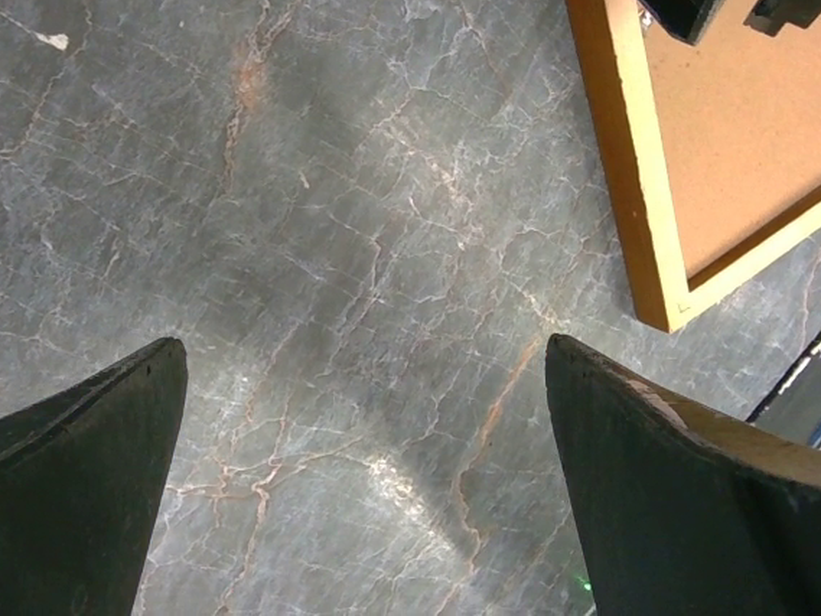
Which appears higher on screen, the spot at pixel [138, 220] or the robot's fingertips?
The spot at pixel [138, 220]
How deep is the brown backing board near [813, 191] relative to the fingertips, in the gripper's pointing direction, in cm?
About 15.2 cm
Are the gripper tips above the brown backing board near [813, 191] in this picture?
No
